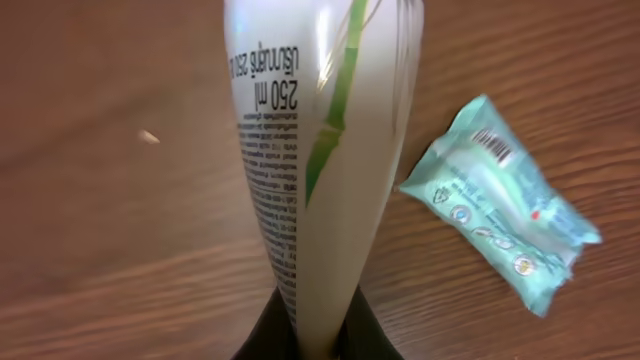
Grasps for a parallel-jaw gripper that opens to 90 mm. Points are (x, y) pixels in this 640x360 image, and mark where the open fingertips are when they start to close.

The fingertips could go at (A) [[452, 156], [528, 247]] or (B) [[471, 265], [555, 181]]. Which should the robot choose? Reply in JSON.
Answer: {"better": "B", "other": "too_narrow"}

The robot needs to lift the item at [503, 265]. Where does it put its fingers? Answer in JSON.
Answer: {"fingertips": [[443, 242], [539, 162]]}

